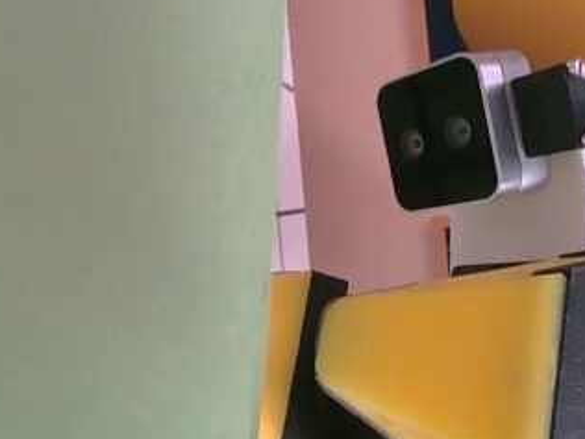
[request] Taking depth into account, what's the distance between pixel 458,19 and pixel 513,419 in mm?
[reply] 595 millimetres
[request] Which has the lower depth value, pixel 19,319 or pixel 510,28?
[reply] pixel 19,319
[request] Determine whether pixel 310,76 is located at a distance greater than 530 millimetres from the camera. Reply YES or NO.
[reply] YES
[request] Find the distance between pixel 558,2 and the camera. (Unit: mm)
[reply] 652 millimetres
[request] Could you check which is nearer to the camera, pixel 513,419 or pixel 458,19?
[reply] pixel 513,419
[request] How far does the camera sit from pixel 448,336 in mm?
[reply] 124 millimetres
